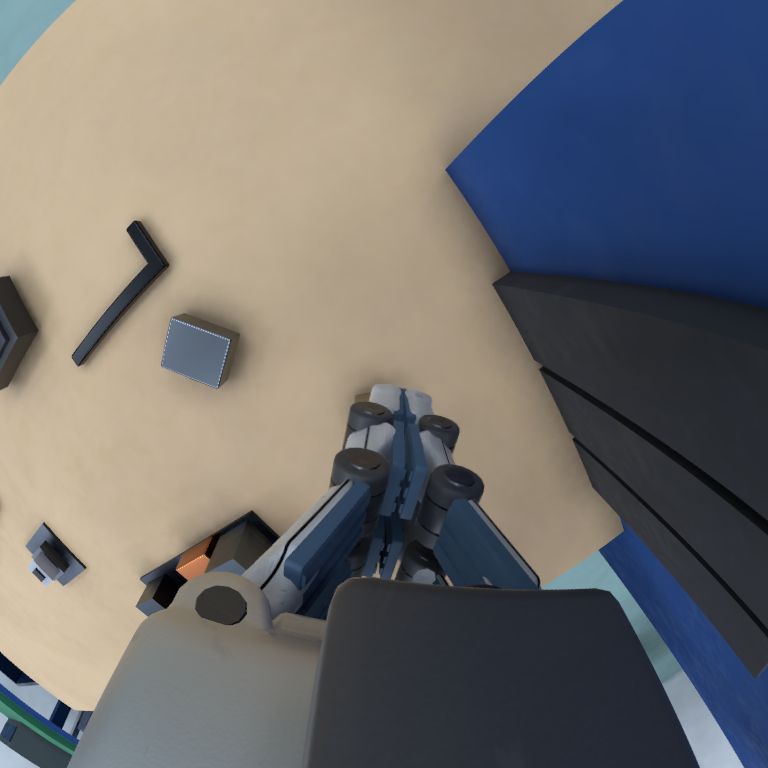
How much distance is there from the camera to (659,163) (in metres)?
0.082

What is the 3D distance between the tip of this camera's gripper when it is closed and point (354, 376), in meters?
0.168

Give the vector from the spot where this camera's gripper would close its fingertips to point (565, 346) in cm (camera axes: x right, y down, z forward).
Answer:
(11.6, -5.3, 7.5)

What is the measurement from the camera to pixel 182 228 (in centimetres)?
25.9

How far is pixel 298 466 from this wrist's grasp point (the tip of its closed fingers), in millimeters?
207

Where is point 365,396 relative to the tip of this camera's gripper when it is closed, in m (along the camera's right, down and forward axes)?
(-0.018, -0.019, 0.156)

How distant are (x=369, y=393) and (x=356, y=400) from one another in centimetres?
1.5

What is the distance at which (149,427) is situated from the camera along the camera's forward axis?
12.21 inches

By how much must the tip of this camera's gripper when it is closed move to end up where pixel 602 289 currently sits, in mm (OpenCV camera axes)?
(105, -75, 11)

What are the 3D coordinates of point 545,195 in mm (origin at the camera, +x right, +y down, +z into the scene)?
(84, -98, 164)

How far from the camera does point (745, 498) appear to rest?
0.313 feet

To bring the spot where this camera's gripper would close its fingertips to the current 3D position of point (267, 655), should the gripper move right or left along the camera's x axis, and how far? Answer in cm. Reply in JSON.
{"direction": "left", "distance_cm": 1.8}

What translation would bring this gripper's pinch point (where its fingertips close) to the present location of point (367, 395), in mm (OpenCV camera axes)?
(-16, -20, 158)

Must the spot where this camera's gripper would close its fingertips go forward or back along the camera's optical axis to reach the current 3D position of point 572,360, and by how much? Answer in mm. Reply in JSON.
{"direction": "forward", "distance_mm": 78}

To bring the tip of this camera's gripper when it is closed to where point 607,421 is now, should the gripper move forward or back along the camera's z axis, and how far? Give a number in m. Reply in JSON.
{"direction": "forward", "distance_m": 0.075}

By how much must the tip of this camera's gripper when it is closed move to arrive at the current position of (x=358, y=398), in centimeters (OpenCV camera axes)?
(-2.3, -1.7, 15.5)

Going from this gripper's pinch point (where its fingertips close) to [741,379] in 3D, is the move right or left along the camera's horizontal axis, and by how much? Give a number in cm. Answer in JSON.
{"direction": "right", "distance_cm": 11.0}

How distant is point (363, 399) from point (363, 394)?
1.2 centimetres

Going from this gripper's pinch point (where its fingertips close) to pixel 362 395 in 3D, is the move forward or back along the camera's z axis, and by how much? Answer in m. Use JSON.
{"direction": "forward", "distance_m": 0.160}
